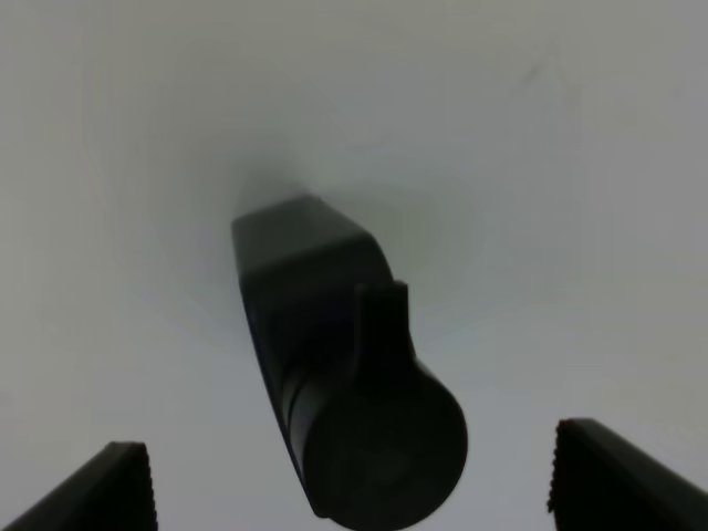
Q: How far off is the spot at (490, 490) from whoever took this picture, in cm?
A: 29.6 cm.
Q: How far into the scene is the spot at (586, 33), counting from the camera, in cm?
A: 25.5 cm.
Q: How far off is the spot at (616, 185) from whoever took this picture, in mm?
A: 273 mm.
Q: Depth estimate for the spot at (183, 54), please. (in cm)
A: 22.8 cm.
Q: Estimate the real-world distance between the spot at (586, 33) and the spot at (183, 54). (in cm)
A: 14.8 cm.
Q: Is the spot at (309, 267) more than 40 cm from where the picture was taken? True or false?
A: False.
